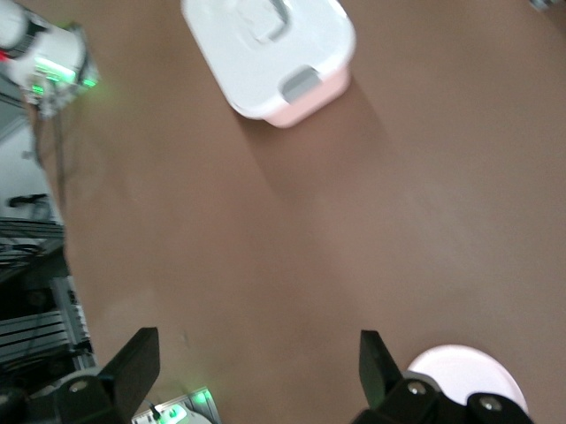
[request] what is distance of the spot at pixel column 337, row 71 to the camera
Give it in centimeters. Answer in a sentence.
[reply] The distance from the camera to the spot at pixel column 337, row 71 is 56.7 centimeters.
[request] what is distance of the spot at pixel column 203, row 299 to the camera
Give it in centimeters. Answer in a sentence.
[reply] The distance from the camera to the spot at pixel column 203, row 299 is 74.7 centimeters.
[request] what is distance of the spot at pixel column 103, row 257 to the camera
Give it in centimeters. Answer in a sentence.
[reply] The distance from the camera to the spot at pixel column 103, row 257 is 84.4 centimeters.
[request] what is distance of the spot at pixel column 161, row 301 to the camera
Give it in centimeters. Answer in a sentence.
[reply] The distance from the camera to the spot at pixel column 161, row 301 is 78.0 centimeters.
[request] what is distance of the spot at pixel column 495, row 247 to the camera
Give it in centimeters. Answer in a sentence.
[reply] The distance from the camera to the spot at pixel column 495, row 247 is 58.2 centimeters.
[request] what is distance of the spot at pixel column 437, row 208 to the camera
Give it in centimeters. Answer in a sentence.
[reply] The distance from the camera to the spot at pixel column 437, row 208 is 61.7 centimeters.
